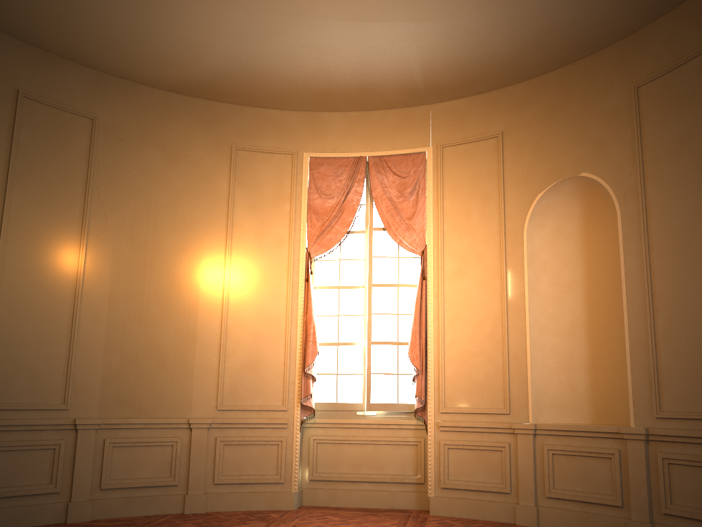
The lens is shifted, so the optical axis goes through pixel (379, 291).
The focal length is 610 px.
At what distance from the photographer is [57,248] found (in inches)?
219

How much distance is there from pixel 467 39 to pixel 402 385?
134 inches

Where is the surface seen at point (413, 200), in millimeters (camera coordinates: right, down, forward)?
(364, -972, 6508)

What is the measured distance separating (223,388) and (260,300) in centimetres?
97

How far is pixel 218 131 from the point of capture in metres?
6.56

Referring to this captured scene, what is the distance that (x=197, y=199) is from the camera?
6364 mm

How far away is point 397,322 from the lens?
6458mm

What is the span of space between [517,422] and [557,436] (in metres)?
0.39

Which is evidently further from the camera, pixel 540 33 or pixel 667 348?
pixel 540 33

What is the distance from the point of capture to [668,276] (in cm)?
480

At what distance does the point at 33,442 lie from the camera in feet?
17.1

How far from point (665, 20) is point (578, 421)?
3562mm

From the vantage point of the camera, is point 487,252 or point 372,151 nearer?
point 487,252

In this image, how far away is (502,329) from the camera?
585 cm

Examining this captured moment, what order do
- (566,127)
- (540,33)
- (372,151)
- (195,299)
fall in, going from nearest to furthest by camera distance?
(540,33), (566,127), (195,299), (372,151)

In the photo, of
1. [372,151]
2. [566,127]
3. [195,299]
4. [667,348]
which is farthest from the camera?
[372,151]

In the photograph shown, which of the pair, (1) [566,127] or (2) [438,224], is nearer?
(1) [566,127]

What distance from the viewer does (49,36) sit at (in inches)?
215

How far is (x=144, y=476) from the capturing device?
5.73m

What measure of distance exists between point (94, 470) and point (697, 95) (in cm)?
600

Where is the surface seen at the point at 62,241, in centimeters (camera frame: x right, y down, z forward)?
(-292, -46, 560)

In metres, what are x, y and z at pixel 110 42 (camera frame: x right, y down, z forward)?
(-2.45, -2.27, 5.54)

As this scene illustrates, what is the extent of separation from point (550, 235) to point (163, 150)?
404 centimetres
